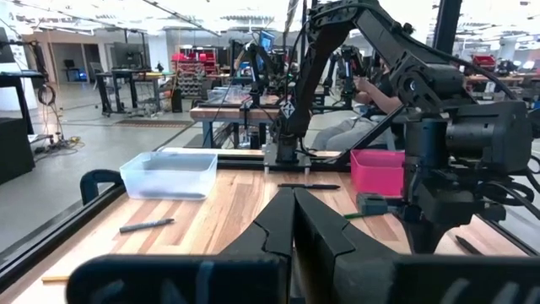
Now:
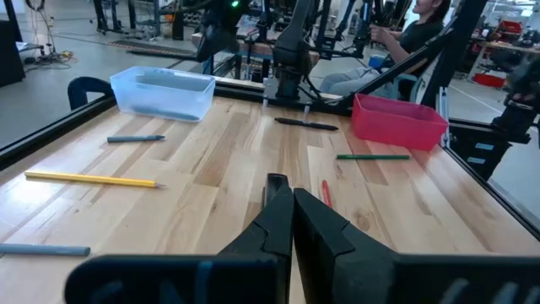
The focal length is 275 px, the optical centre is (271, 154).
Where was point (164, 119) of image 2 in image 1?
[172, 200]
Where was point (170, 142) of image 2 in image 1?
[179, 224]
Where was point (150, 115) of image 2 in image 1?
[158, 198]
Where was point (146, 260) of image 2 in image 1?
on the gripper
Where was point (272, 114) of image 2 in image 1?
[274, 181]
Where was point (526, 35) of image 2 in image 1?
[500, 65]
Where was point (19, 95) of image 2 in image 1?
[29, 185]
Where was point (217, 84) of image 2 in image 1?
[219, 157]
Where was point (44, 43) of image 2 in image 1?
[53, 132]
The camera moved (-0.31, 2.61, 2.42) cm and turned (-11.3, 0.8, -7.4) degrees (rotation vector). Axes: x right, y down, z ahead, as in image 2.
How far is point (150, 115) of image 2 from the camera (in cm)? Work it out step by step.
In image 1: (158, 198)
Lens distortion: small
Corrected for the turn = (158, 198) rotated by (11.3, -0.8, 7.4) degrees = (153, 129)
Disparity in y = 129 - 115 = 14 px
Pixels from centre = 129 - 154 = -25 px
Depth = (focal length * move down - pixels from centre * move ahead) / disparity = (275 * 2.61 - (-25) * 2.42) / 14 = (717.75 - (-60.5)) / 14 = 778.25 / 14 = 55.6 cm
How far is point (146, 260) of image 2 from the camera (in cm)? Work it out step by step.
In image 1: it moves with the camera, so can't triangulate
Depth by eye ~ 3.5 cm
